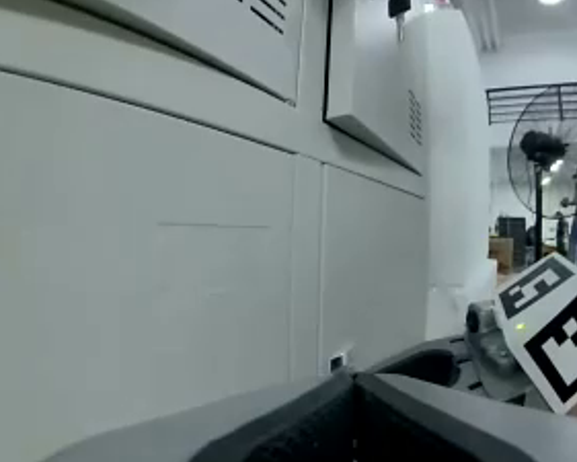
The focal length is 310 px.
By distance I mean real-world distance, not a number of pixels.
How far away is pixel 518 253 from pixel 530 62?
11.890ft

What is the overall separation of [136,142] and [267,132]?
0.077 m

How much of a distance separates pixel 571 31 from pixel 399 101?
6.823m

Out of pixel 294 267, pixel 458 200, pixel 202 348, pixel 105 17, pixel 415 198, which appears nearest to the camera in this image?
pixel 105 17

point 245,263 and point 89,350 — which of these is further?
point 245,263

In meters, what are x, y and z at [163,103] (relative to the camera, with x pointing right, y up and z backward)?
(-0.053, 0.052, -0.122)

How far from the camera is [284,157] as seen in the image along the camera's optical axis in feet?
0.602

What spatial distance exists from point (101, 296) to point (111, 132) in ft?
0.194

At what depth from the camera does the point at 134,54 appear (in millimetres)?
108

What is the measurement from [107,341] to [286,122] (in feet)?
0.480

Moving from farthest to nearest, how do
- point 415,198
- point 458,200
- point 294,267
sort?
point 458,200
point 415,198
point 294,267

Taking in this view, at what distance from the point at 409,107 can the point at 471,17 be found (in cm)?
587.1

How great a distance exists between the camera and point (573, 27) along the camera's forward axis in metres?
3.492

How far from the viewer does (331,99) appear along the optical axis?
214mm

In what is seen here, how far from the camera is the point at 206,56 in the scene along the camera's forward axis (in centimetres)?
13.4

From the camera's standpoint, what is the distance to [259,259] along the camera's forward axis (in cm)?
17.3

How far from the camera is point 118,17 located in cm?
10.0

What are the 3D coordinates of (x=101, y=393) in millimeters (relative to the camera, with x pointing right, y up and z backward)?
(-72, -61, -106)

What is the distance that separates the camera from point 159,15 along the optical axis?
11.0 cm

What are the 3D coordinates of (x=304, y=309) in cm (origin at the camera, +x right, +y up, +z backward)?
(1.0, -5.3, -20.7)

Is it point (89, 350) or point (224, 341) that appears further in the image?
point (224, 341)

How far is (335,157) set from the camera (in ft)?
0.758
